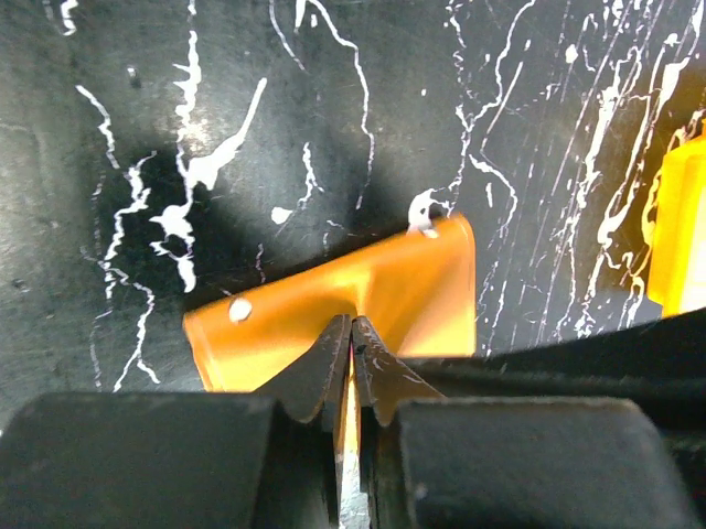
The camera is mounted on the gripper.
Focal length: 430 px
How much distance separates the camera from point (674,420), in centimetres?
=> It's 9 centimeters away.
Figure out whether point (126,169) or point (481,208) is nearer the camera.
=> It's point (126,169).
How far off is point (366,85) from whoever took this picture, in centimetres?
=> About 13 centimeters.
